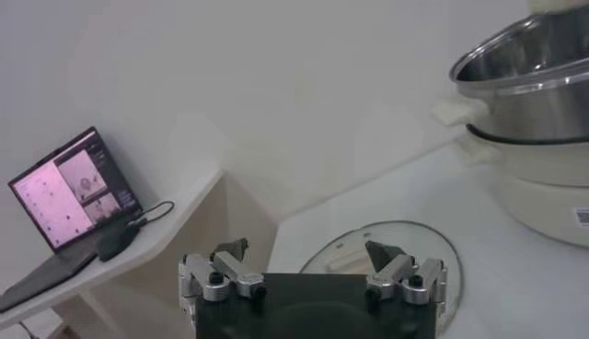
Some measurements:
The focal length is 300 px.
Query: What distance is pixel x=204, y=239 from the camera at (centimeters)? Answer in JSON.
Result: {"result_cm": 88.3}
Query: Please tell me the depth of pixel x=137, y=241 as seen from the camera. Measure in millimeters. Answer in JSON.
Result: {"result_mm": 567}
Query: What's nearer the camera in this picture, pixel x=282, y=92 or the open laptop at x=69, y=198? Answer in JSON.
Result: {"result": "pixel x=282, y=92"}
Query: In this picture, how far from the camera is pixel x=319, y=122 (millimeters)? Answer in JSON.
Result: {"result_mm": 724}
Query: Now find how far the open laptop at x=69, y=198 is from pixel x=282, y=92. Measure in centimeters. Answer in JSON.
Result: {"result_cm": 66.7}
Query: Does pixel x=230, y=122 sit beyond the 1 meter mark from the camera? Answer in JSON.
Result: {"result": false}
